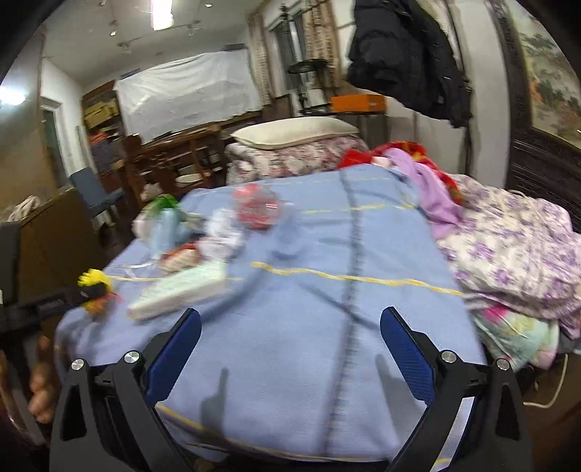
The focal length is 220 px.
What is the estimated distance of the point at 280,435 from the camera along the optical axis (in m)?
0.093

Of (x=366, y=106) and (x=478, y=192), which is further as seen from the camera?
(x=366, y=106)

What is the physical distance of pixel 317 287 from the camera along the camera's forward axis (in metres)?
0.188

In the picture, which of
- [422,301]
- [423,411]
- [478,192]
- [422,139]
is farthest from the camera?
[422,139]

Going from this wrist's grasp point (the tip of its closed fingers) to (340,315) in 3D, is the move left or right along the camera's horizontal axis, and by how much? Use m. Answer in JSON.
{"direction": "right", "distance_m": 0.035}

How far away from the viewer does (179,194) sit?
106.5 centimetres

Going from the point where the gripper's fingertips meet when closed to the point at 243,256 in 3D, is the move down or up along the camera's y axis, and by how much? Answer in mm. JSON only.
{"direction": "up", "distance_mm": 26}

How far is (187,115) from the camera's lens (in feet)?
8.084

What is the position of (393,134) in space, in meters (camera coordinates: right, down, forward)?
(0.748, -0.829, 1.373)

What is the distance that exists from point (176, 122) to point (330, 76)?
2.150 metres

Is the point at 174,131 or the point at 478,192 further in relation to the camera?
the point at 174,131

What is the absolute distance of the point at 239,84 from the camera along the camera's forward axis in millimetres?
2601

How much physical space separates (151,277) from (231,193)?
270 mm

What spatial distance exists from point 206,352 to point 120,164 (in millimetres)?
1745

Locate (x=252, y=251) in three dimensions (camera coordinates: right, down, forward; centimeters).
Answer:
(-4.5, 0.5, 25.5)

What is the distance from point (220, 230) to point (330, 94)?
6.387 ft

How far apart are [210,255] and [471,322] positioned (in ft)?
0.864

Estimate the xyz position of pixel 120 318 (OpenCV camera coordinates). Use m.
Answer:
(-0.194, 0.080, 0.188)

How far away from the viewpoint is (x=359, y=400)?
0.104 meters

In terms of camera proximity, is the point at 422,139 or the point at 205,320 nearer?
the point at 205,320

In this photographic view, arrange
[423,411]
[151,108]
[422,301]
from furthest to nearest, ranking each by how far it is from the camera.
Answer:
[151,108], [422,301], [423,411]

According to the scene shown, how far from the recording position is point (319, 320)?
16.1 cm

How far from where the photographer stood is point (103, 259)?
1.012 metres

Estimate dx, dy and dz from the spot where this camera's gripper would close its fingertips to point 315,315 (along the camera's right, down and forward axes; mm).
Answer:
(17, 15, 36)

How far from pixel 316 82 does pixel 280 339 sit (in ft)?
7.216

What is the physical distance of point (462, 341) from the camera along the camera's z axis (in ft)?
0.377

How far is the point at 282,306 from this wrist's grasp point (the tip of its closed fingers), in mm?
50
